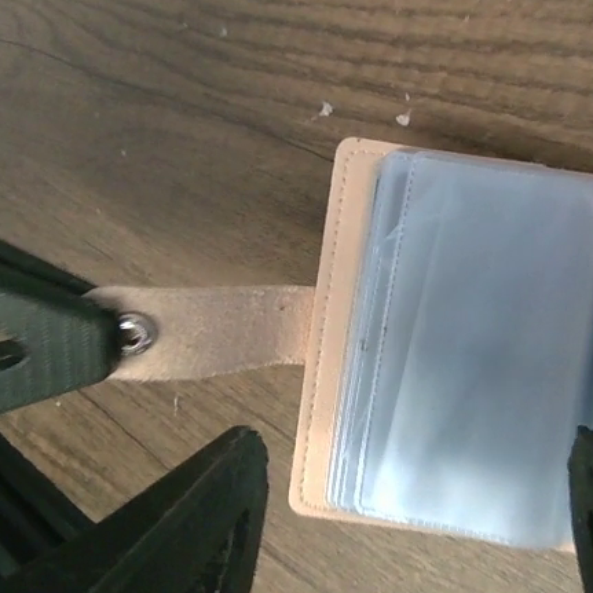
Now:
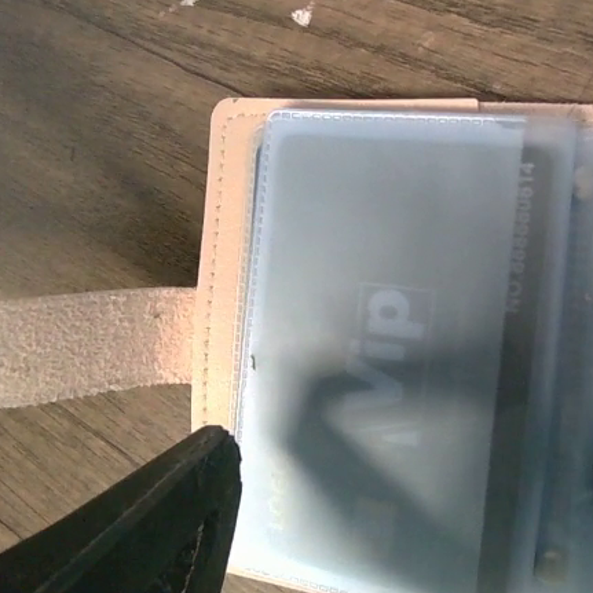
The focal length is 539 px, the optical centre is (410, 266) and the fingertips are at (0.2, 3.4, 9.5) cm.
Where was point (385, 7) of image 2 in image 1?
[460, 111]
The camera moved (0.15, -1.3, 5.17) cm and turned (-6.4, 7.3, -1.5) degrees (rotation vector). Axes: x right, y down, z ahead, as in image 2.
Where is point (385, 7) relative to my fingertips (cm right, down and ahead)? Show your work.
Same point in image 1: (460, 111)
Lens distortion: small
Without the rotation = (460, 111) rotated by (6.4, -7.3, 1.5) degrees = (397, 45)
Disparity in y = 45 - 7 = 38 px
Pixels from centre = 45 - 266 = -221 px
Depth = (focal length × move down - pixels from centre × move ahead) / disparity = (539 × (-1.3) - (-221) × 5.17) / 38 = (-700.7 - (-1142.57)) / 38 = 441.87 / 38 = 11.6 cm
Right of the camera = (x - centre x) × depth / focal length = (385 - 410) × 11.6 / 539 = -0.5 cm
Down from the camera = (y - centre y) × depth / focal length = (7 - 266) × 11.6 / 539 = -5.6 cm
Offset = (right, down, depth) - fingertips = (-0.5, -5.6, 11.6) - (0.2, 3.4, 9.5) = (-0.7, -9.0, 2.1) cm
Is that point where the fingertips would close? no
